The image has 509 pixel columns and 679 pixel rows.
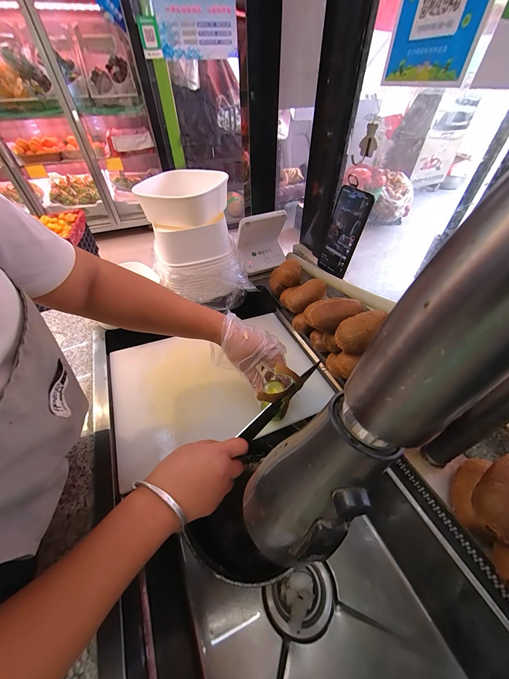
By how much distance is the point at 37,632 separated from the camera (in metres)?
0.172

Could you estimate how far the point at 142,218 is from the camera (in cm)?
238.0

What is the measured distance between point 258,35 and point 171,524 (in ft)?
2.818

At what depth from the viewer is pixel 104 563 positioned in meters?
0.205

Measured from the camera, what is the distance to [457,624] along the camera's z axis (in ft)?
1.112

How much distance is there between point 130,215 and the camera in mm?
2337

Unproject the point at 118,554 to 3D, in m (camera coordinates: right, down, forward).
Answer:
(-0.113, 0.180, 0.211)

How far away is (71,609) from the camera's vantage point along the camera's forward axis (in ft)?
0.604

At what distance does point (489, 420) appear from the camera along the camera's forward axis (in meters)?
0.237

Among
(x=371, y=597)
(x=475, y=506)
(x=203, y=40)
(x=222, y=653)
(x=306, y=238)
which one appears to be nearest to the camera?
(x=475, y=506)

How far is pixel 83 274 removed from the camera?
0.317 meters

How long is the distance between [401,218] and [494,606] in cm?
268.7

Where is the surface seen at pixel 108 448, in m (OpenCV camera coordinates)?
(-0.206, 0.153, 0.355)

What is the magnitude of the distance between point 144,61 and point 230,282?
2.233m

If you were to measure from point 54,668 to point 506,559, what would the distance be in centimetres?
37.7

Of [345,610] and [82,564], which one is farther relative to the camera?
[345,610]

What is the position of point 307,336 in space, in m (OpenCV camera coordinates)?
(0.101, -0.006, 0.485)

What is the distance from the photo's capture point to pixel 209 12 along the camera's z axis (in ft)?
4.971

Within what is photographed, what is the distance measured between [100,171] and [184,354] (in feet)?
8.072

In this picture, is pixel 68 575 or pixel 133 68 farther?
pixel 133 68

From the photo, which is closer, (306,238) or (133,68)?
(306,238)

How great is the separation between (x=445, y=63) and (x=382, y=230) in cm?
245.7

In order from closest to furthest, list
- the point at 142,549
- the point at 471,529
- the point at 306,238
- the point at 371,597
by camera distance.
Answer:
the point at 142,549 → the point at 471,529 → the point at 371,597 → the point at 306,238
